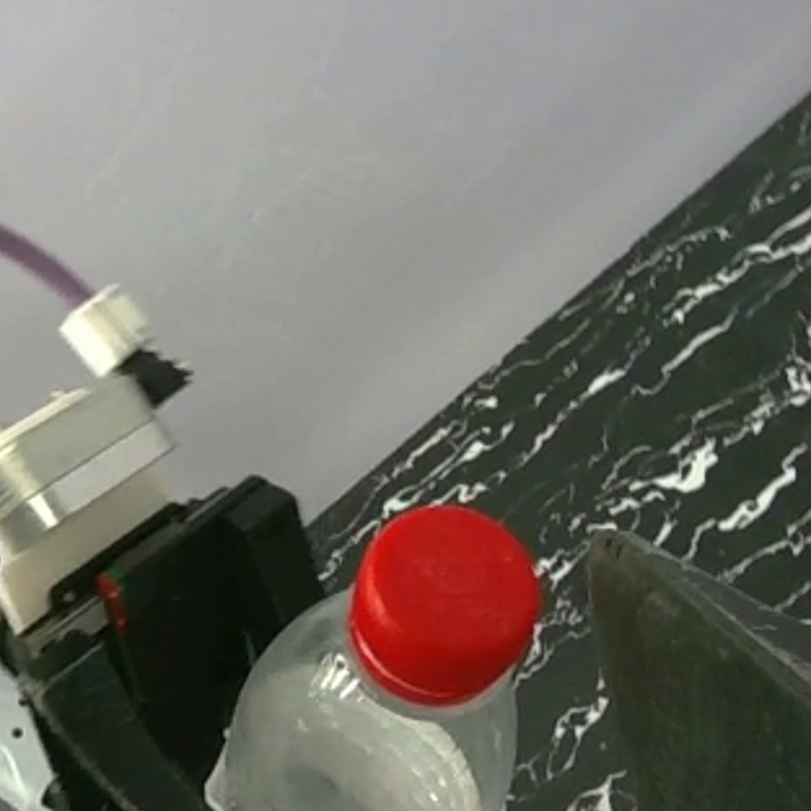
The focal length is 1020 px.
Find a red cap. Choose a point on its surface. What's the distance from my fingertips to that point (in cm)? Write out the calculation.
Where the fingertips would meet: at (295, 560), depth ≈ 14.9 cm
Red cap: at (444, 605), depth ≈ 17.2 cm
Ahead = object depth - fingertip depth = 17.2 - 14.9 = 2.3 cm
Right of the fingertips ≈ 2.5 cm
Down from the fingertips ≈ 1.1 cm
Straight-line distance = √(ahead² + right² + down²) = √(2.3² + 2.5² + 1.1²) = 3.6 cm
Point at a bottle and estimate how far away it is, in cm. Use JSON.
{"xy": [358, 781], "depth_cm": 21.8}
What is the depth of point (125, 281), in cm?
78.1
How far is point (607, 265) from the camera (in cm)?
82.0
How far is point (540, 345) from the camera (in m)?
0.807
